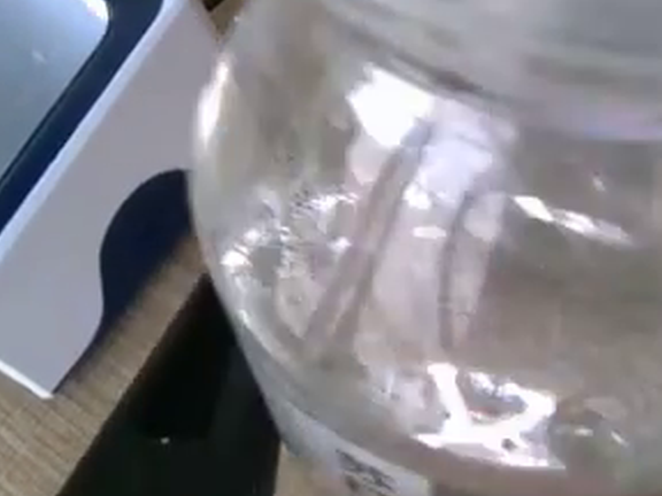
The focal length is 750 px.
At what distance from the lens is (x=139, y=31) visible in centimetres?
20.6

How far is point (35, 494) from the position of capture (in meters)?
0.229

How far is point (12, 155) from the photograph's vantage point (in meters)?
0.205

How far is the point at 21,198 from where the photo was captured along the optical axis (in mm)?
199

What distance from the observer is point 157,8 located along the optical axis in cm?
20.7

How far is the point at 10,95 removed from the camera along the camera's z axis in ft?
0.699

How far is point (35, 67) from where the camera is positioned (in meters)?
0.214

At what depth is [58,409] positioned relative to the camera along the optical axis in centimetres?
23.9

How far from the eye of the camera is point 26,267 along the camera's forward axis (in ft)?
0.663
